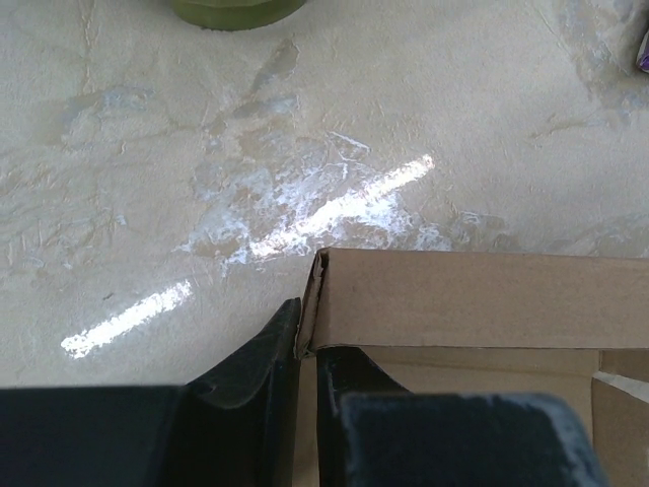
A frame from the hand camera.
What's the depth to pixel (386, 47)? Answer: Its depth is about 8.0 inches.
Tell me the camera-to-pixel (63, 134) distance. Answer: 7.1 inches.
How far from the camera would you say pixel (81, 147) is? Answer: Around 7.1 inches.
